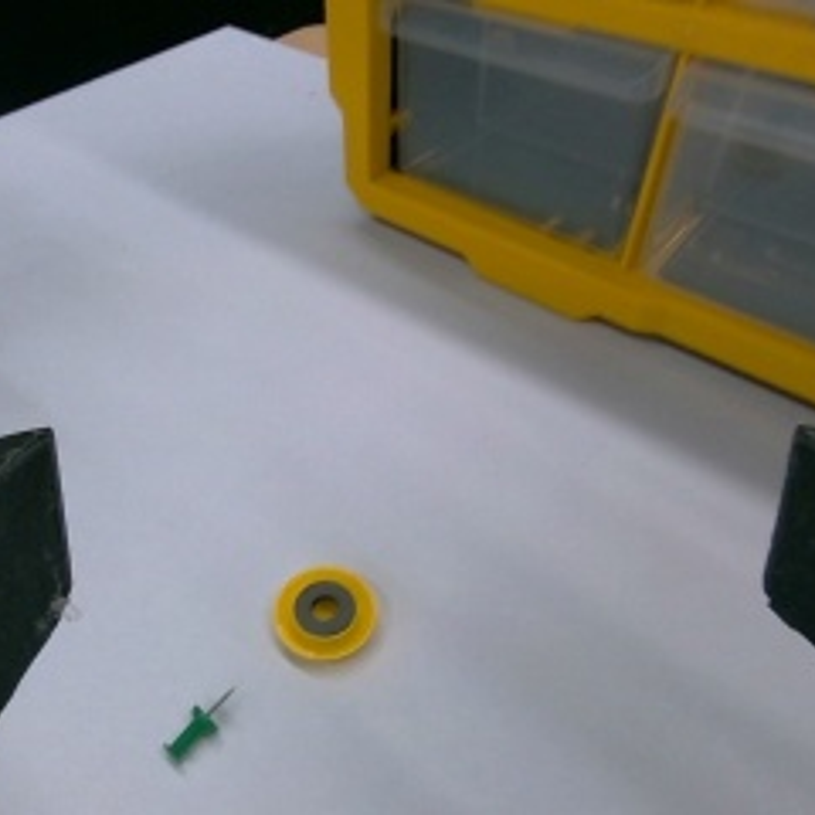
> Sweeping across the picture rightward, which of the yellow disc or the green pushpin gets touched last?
The yellow disc
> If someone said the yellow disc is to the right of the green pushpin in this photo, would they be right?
Yes
